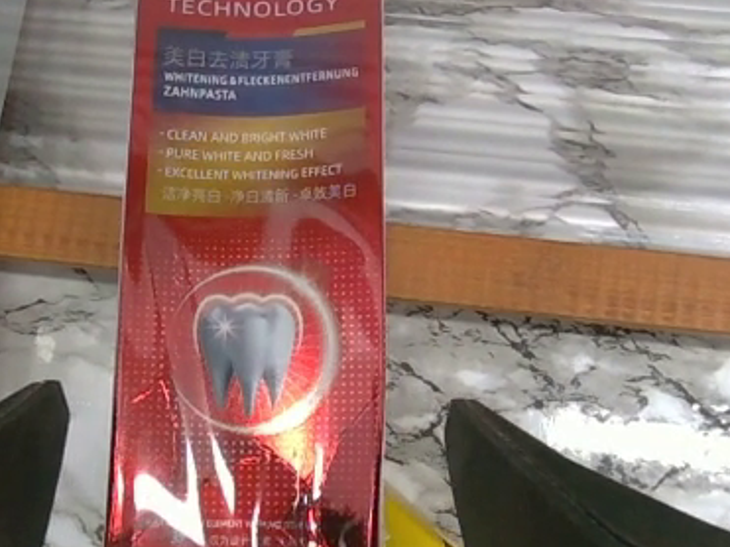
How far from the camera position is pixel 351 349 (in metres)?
0.158

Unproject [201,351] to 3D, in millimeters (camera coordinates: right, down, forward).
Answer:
(-34, 16, 156)

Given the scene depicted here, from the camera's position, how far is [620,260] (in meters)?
0.207

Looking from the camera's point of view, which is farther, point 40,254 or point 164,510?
point 40,254

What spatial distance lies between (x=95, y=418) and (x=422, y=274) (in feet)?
0.337

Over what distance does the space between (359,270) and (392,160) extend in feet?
0.261

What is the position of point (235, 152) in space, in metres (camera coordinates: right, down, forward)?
(-0.028, -0.026, 0.166)

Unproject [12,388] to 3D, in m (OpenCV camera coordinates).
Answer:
(-0.104, 0.034, 0.216)

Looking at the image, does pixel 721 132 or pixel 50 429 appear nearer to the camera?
pixel 50 429

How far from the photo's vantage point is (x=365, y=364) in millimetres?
157

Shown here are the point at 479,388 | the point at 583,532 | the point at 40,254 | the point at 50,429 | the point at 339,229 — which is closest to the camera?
the point at 583,532

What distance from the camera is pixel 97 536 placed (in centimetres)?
21.0

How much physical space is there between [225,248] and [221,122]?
28 millimetres

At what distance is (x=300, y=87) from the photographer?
6.71 inches

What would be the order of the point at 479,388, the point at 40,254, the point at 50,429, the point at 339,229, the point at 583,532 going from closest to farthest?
the point at 583,532
the point at 50,429
the point at 339,229
the point at 40,254
the point at 479,388

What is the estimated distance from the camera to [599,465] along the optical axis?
22.1 centimetres

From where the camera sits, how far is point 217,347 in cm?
15.6

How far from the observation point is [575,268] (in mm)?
206

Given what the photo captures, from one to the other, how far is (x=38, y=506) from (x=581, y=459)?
0.150m

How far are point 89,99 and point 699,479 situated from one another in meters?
0.210

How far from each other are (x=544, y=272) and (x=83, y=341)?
13.1 cm

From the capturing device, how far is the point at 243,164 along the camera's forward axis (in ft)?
0.544

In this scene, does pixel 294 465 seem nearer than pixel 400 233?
Yes
